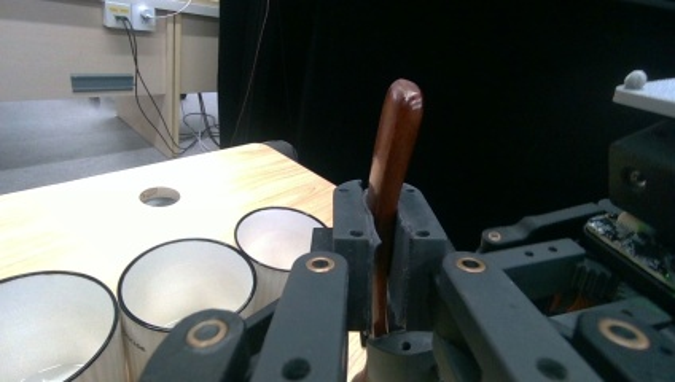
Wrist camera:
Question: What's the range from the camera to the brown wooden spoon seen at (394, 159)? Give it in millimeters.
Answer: Approximately 83 millimeters.

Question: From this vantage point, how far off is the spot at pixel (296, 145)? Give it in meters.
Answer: I'd say 1.738 meters.

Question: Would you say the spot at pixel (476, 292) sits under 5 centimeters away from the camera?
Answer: No

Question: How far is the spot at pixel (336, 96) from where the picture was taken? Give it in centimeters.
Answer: The camera is 149.5 centimeters from the spot at pixel (336, 96).

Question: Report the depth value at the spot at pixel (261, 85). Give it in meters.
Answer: I'd say 1.474 meters.

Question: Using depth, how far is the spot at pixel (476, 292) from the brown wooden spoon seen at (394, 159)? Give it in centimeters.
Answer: It's about 3.5 centimeters.

